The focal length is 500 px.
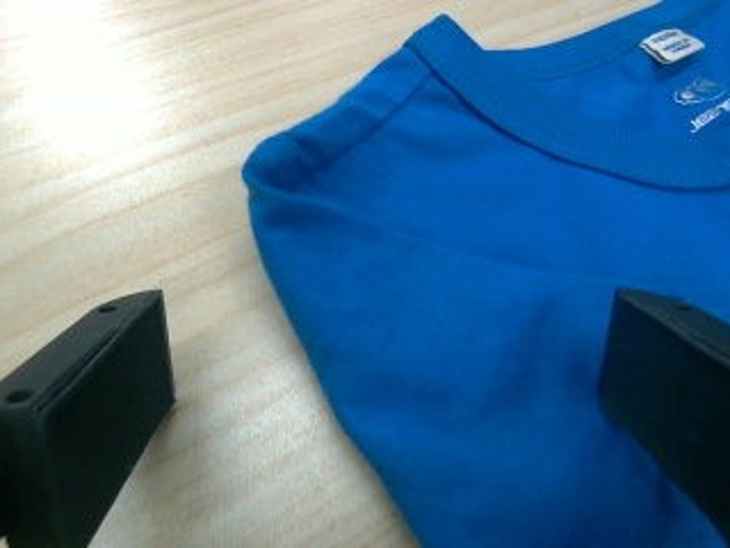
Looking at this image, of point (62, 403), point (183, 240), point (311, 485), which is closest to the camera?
point (62, 403)

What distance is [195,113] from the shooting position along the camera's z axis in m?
0.139

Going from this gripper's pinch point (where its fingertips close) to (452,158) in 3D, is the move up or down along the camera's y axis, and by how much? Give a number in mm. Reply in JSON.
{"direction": "up", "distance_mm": 36}

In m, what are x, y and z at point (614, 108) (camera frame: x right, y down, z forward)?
(0.071, -0.047, 0.143)

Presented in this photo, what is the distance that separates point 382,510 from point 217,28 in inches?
5.85

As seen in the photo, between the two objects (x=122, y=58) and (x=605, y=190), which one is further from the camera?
(x=122, y=58)

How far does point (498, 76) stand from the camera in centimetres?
14.1

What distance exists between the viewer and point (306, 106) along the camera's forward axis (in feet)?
0.470

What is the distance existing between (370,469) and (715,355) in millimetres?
57

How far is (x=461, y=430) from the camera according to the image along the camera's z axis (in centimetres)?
8.7

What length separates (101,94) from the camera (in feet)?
0.459

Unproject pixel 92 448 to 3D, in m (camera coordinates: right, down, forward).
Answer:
(-0.036, 0.023, 0.063)

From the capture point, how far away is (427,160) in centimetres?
12.2

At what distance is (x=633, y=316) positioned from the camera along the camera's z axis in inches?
3.28

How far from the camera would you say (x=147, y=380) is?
7.7cm

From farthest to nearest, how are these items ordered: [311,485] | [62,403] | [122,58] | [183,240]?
[122,58]
[183,240]
[311,485]
[62,403]

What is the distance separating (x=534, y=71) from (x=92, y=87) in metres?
0.131

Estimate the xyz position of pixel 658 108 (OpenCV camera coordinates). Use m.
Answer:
(0.084, -0.048, 0.145)

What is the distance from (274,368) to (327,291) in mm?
22

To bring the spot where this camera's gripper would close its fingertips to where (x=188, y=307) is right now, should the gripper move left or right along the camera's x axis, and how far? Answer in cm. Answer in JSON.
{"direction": "left", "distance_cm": 4.5}

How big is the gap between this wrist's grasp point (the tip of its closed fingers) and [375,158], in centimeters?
3.7

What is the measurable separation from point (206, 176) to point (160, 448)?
68 mm

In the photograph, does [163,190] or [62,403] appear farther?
[163,190]

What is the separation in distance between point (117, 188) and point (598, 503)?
0.412 feet

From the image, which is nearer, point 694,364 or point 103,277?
point 694,364

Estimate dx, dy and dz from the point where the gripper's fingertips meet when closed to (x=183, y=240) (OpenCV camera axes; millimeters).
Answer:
(-49, -16, 5)

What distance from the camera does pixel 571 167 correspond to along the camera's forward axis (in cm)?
12.5
